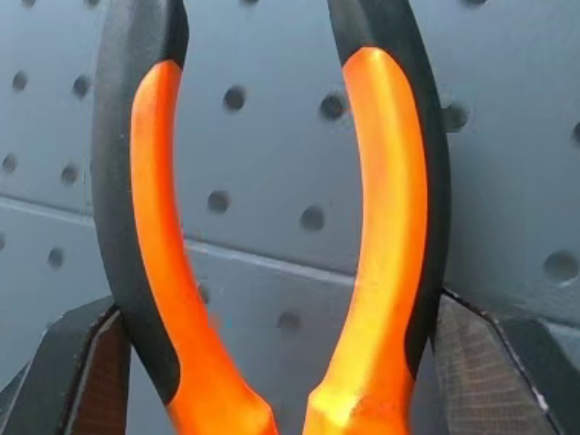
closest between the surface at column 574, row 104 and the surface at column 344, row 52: the surface at column 344, row 52
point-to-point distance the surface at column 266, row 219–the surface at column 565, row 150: 6.5 cm
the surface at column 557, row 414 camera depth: 6.8 cm
